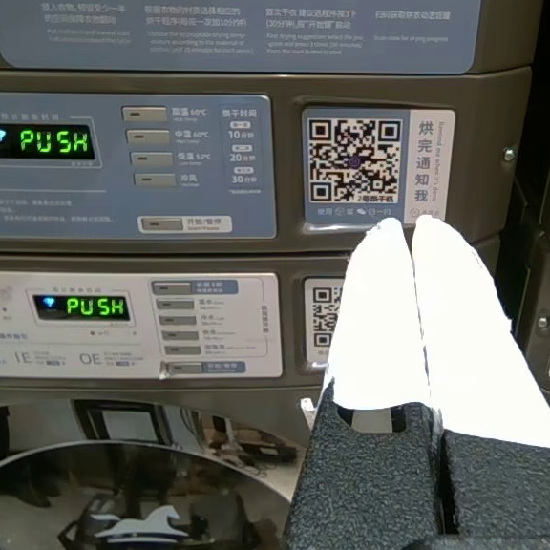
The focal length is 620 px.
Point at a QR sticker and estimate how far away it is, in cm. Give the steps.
Location: (353, 143)
Endpoints: (308, 160), (401, 160)
Apparent size = 401 - 308 = 93 px
Real size ~ 6.2 cm
Distance from the camera = focal length * real size / apparent size = 620 * 6.2 / 93 = 41.3 cm
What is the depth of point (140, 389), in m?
0.514
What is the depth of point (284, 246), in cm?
44.5
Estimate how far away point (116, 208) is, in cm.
42.0
